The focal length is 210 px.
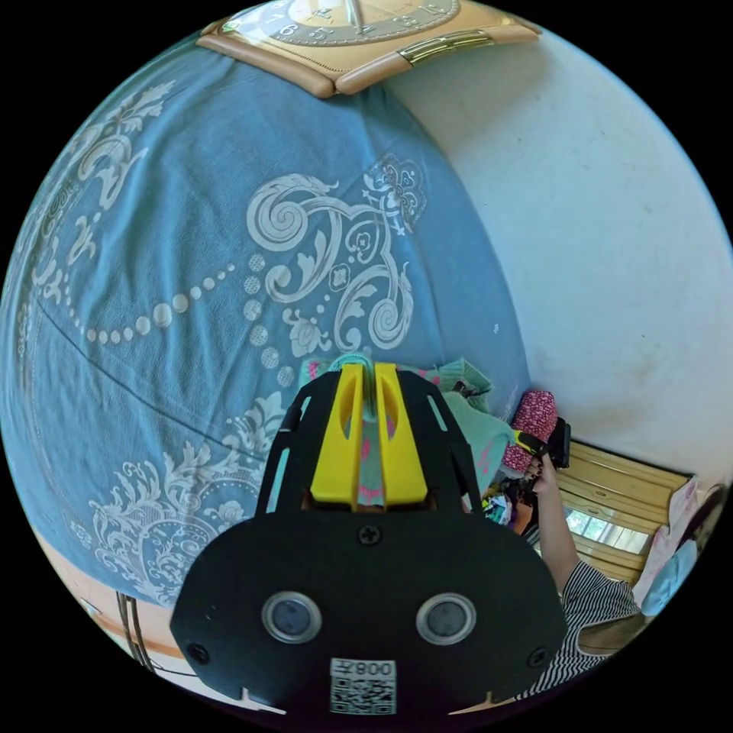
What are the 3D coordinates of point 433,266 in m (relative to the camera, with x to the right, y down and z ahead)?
(0.119, -0.195, 0.354)

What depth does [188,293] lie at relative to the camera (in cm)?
16.4

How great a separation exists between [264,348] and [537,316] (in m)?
0.859

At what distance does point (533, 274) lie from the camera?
0.490m

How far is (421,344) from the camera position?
1.236 feet

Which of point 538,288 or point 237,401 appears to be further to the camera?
point 538,288

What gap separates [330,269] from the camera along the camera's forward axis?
0.252m

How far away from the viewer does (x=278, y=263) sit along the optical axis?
0.702ft

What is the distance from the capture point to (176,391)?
0.174m

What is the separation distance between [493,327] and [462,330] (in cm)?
18.6

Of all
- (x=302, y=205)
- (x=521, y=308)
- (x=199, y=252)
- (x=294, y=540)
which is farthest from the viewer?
(x=521, y=308)

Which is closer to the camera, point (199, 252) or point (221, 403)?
point (199, 252)

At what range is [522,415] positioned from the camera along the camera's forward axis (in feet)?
2.840

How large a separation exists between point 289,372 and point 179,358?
13.2 cm

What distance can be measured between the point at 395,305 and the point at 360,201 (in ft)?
0.547

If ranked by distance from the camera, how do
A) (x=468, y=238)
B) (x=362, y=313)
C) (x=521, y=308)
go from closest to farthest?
(x=362, y=313) → (x=468, y=238) → (x=521, y=308)

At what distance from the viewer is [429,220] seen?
1.072ft

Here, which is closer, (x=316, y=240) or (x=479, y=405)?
(x=316, y=240)

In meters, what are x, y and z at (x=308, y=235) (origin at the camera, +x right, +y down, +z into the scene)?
(-0.073, -0.168, 0.224)

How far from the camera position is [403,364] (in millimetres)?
359

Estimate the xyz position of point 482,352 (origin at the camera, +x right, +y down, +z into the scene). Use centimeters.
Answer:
(30.6, -5.5, 52.7)

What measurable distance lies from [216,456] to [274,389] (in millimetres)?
116

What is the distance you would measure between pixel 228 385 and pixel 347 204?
280 millimetres
